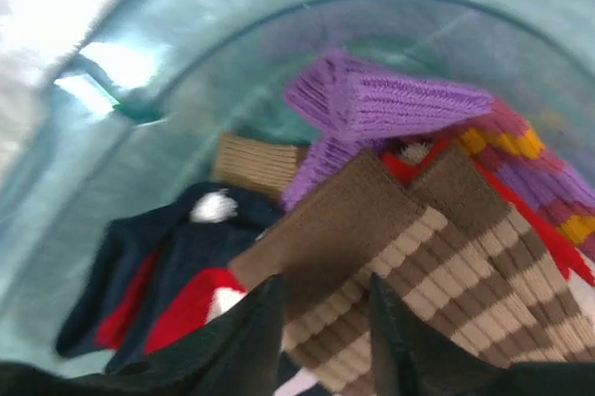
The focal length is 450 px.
**Question:** How broad is the brown striped sock at (259, 167) (millimetres)? Leave out the unit.
**Answer:** 17

**Question:** The brown striped sock at (259, 167) length (millimetres)? Leave out the unit.
**Answer:** 28

